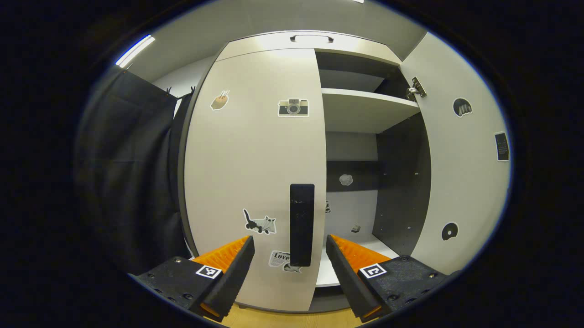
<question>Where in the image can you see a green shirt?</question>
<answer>This image doesn't seem to have a green shirt in it.</answer>
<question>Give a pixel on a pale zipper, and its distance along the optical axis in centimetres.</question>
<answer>This image doesn't seem to have a pale zipper in it.</answer>
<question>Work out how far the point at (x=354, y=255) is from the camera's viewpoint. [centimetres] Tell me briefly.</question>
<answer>From where the picture was taken, the point at (x=354, y=255) is about 9.1 cm away.</answer>
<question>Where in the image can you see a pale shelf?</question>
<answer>(x=360, y=109)</answer>
